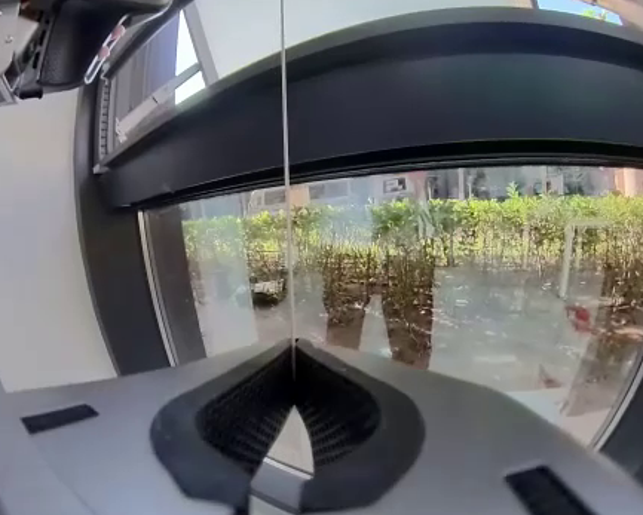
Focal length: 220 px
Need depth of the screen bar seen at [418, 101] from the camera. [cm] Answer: Depth: 12 cm.
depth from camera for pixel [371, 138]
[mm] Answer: Its depth is about 137 mm.
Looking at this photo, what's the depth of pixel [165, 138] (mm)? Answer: I'd say 192 mm.
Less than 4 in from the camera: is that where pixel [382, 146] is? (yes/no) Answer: No.
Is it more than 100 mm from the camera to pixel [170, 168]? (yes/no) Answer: Yes.
